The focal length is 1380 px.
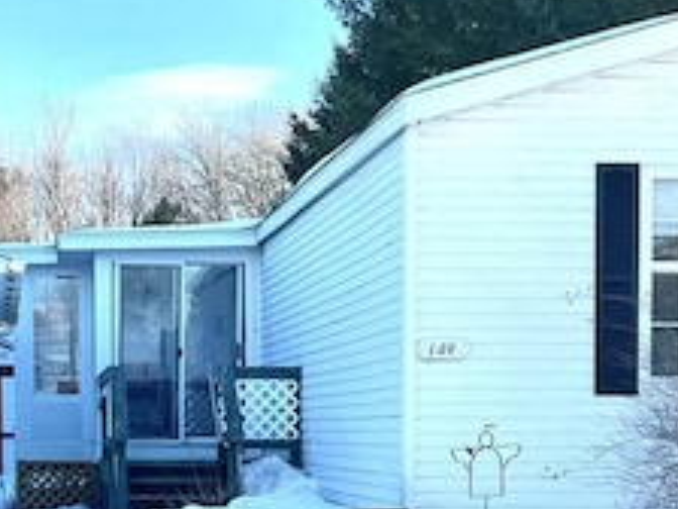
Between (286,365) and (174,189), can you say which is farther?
(174,189)

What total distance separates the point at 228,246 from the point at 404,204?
5625mm

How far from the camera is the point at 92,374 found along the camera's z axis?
51.2 ft

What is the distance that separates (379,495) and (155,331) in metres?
5.49

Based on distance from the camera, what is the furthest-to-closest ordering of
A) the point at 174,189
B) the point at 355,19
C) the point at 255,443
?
the point at 174,189 → the point at 355,19 → the point at 255,443

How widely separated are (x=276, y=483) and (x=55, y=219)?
26.9m

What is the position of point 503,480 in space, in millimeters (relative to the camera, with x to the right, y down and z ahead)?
(1170, 1622, 10090)

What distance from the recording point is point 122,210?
38581 millimetres

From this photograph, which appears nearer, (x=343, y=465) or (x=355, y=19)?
(x=343, y=465)

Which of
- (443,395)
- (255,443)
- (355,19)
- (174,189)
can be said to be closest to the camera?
(443,395)

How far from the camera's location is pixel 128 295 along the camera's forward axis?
15.3 meters

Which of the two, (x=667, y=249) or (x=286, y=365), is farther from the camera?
(x=286, y=365)

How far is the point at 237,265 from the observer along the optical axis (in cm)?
1557

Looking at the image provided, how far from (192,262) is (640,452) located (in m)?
6.54

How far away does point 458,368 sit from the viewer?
32.9ft

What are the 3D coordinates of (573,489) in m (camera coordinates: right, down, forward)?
(1.68, 1.70, 10.20)

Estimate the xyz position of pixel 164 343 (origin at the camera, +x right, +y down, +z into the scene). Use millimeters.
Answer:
(-1953, 1001, 15345)

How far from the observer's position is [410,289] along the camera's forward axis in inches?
389

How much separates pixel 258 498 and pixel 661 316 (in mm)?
3719

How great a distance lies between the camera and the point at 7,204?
124ft

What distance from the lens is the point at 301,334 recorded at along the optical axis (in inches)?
525

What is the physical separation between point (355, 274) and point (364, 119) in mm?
8781

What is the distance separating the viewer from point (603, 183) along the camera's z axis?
1021 centimetres
